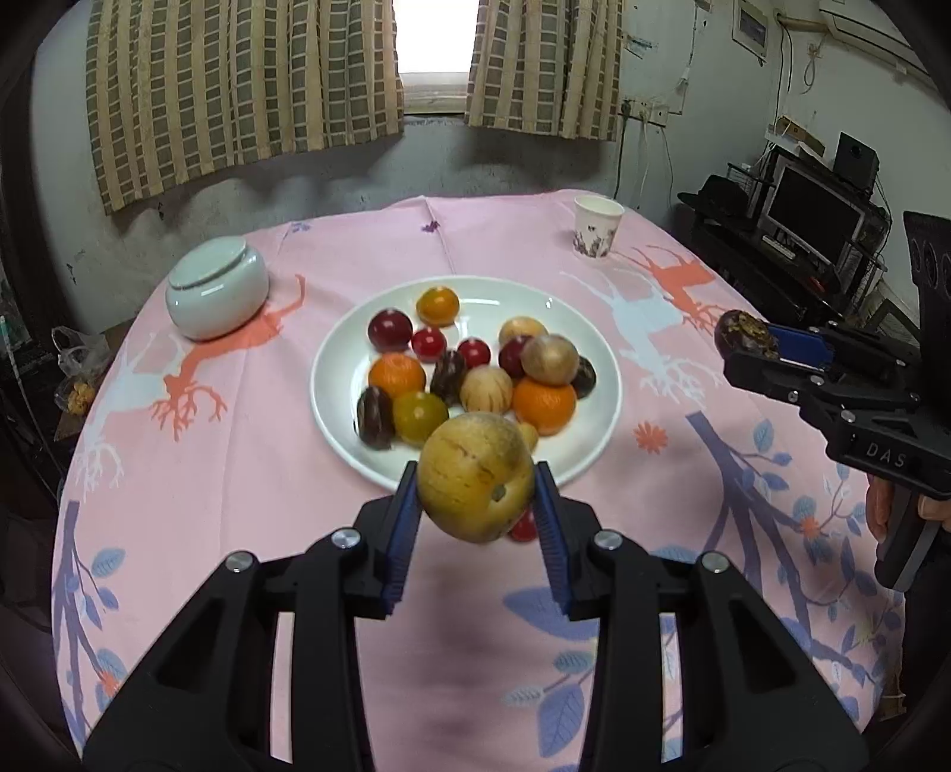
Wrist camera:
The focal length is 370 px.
**Compared with the tan round fruit near [472, 478], does the pale green lidded jar have more room between it and the photo's top edge?**
No.

**If a visual-servo error is the tan round fruit near [472, 478]'s pixel position minus the pale green lidded jar's, does the x part of that error point left or right?**
Right.

**In the camera image, which way does the gripper travel when it goes straight from the pale green lidded jar over to the tan round fruit near [472, 478]: left or right?**
Right.

**Using a heat-style depth colormap where near is light and far is dark, would the pale green lidded jar or the tan round fruit near [472, 478] be the lighter patch? Answer the pale green lidded jar or the tan round fruit near [472, 478].**
The tan round fruit.

**If this picture were rotated 90 degrees clockwise, which of the paper cup or the tan round fruit near [472, 478] would be further left?**
The tan round fruit.

